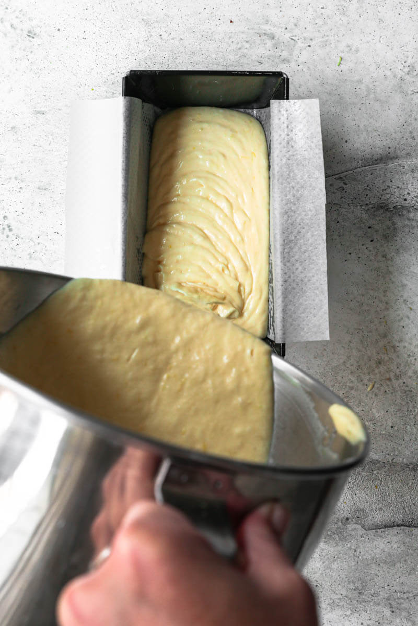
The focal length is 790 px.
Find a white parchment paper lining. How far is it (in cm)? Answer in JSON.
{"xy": [126, 189], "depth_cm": 59.7}
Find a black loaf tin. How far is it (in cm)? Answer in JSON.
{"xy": [207, 94], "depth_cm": 65.0}
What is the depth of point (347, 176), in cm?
68.2
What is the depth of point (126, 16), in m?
0.677
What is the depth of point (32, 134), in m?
0.682
